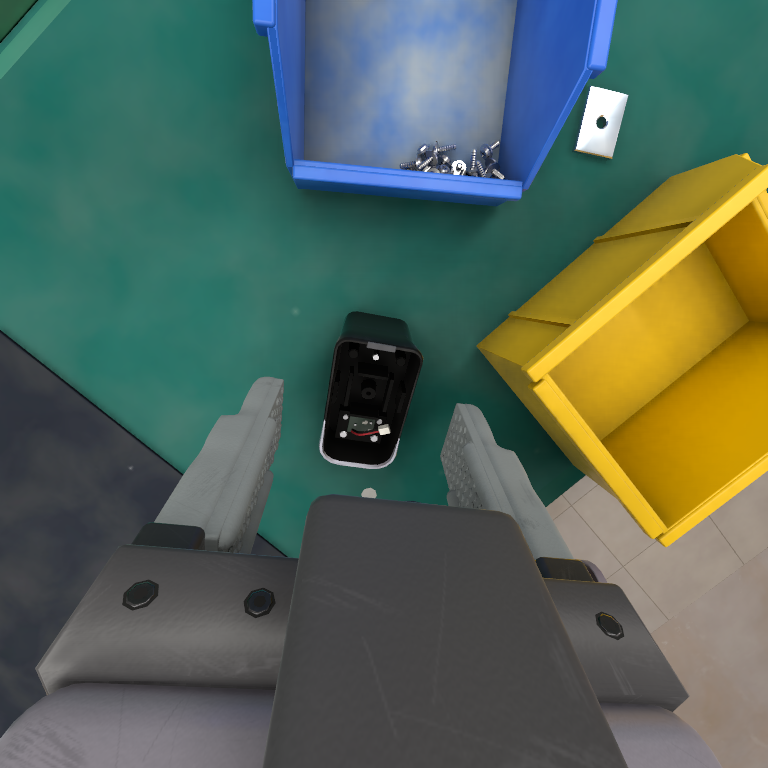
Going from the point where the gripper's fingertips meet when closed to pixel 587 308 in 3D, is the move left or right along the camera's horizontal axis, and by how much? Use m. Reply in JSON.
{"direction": "right", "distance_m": 0.084}

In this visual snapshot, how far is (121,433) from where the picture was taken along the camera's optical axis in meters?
0.192

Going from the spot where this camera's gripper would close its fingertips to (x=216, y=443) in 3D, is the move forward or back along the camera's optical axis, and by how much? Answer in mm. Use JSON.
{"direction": "back", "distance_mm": 51}

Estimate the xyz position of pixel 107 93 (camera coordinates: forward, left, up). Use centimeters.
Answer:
(15.9, 11.6, 12.2)

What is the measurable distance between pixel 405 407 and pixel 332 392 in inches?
1.36

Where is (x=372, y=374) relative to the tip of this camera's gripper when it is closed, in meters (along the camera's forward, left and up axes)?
(0.013, -0.002, 0.019)

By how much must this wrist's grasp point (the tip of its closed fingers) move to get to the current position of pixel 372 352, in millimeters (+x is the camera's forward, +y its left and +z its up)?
(17, -2, 29)

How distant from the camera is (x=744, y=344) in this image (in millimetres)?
199

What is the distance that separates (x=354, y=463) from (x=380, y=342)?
6.8 centimetres

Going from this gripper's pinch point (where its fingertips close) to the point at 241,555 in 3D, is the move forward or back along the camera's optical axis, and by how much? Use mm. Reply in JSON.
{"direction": "back", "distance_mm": 90}

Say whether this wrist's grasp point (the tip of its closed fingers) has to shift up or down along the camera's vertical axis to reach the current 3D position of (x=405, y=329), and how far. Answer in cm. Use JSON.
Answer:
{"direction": "up", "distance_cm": 4.1}

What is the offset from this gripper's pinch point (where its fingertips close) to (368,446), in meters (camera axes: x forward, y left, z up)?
(0.043, 0.001, -0.018)

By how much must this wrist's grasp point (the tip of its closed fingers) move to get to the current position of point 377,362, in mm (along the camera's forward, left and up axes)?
(21, -4, 25)

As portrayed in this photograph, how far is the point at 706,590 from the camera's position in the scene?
1.246 meters

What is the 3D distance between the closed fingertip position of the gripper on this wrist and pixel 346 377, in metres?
0.033

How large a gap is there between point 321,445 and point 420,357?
6.6 centimetres

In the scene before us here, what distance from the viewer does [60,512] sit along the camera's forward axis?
0.653 ft

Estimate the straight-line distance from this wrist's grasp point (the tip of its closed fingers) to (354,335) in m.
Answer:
0.035

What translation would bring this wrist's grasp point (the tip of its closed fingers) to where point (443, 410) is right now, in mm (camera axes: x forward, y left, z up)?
(50, -39, 0)

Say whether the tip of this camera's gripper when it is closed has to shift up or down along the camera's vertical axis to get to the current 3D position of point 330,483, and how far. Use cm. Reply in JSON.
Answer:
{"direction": "down", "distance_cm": 4.1}
